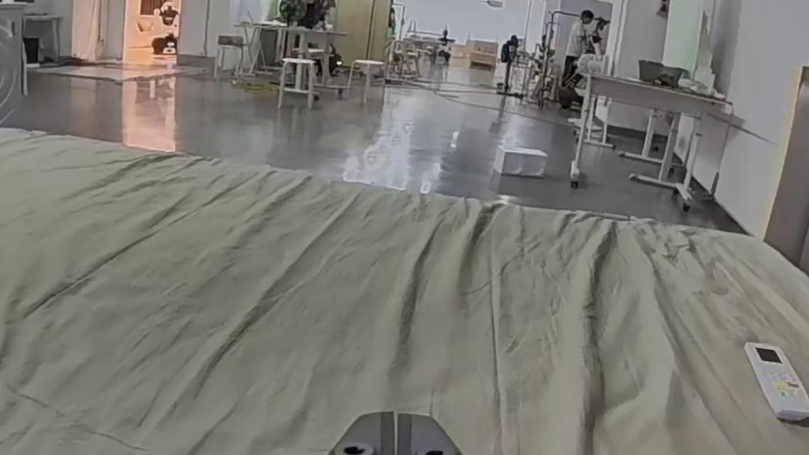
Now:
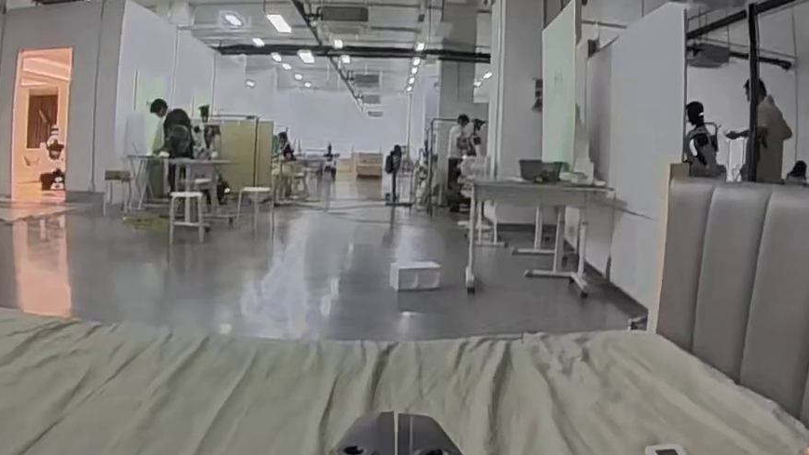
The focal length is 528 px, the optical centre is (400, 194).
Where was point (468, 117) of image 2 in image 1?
[592, 14]
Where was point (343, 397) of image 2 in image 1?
[442, 245]
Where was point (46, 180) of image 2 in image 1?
[158, 45]
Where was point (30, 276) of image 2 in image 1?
[136, 131]
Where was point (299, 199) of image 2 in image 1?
[410, 79]
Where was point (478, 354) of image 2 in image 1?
[584, 227]
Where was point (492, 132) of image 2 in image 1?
[614, 33]
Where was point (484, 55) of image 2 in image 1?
out of view
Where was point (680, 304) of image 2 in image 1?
[793, 213]
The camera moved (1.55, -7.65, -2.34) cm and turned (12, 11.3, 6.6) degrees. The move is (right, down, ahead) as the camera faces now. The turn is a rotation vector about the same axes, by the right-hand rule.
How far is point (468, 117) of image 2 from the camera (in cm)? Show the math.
Same point in image 1: (592, 14)
Lens distortion: too large to triangulate
Estimated depth ≈ 739.1 cm
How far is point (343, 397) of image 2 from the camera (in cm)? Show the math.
Same point in image 1: (442, 245)
Lens distortion: too large to triangulate
Estimated depth ≈ 77.1 cm
